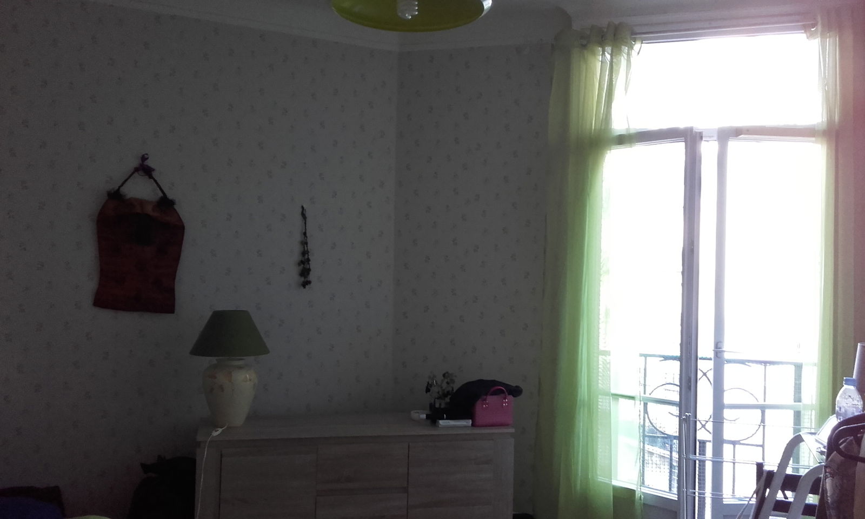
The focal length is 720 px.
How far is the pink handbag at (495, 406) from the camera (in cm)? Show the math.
Opposite edges: (473, 407), (513, 407)
True span ≈ 18.6 cm
Apparent span = 513 − 473 = 40 px
Depth = focal length × true span / apparent span = 720 × 18.6 / 40 = 334.8 cm
